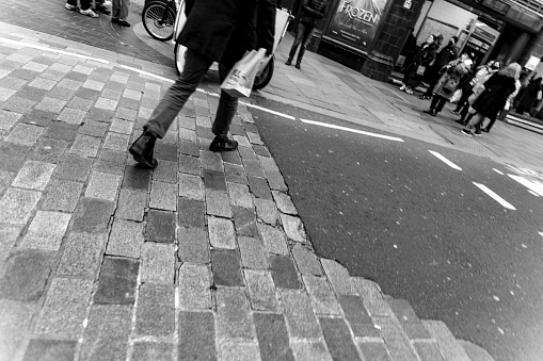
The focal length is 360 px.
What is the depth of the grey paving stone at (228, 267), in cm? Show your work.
Edges: (226, 249), (226, 286)
Actual size ~ 21.2 cm
Size in pixels = 286 - 249 = 37 px
Distance from the camera = focal length * actual size / size in pixels = 360 * 21.2 / 37 = 206.3 cm
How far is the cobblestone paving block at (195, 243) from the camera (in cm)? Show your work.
Edges: (193, 227), (193, 263)
Actual size ~ 21.6 cm
Size in pixels = 263 - 227 = 36 px
Distance from the camera = focal length * actual size / size in pixels = 360 * 21.6 / 36 = 216.0 cm
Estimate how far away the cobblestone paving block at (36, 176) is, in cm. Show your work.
Edges: (10, 185), (56, 165)
Actual size ~ 31.5 cm
Size in pixels = sqrt((56 - 10)**2 + (185 - 165)**2) = 50 px
Distance from the camera = focal length * actual size / size in pixels = 360 * 31.5 / 50 = 226.8 cm
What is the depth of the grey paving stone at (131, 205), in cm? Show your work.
Edges: (136, 190), (131, 220)
Actual size ~ 19.7 cm
Size in pixels = sqrt((136 - 131)**2 + (220 - 190)**2) = 30 px
Distance from the camera = focal length * actual size / size in pixels = 360 * 19.7 / 30 = 236.4 cm
